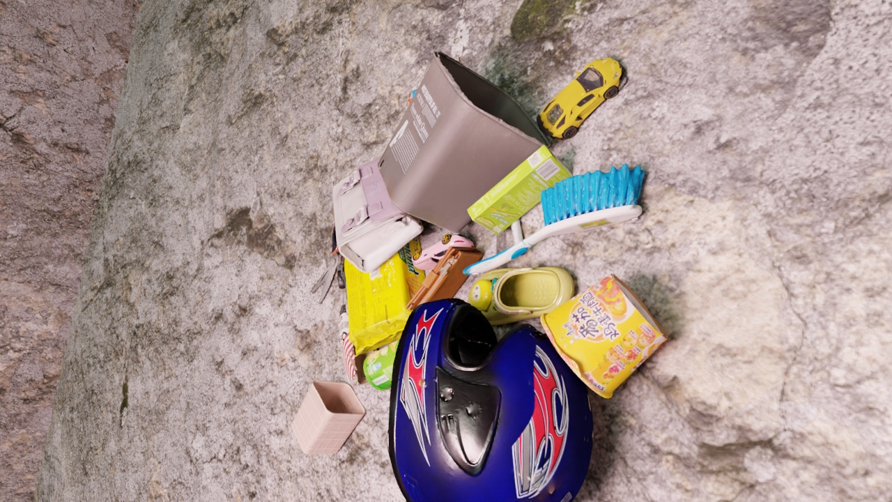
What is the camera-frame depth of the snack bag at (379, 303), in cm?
118.6
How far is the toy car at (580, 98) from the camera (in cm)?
100.7
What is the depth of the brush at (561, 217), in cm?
97.7
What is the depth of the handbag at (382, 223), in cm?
116.6
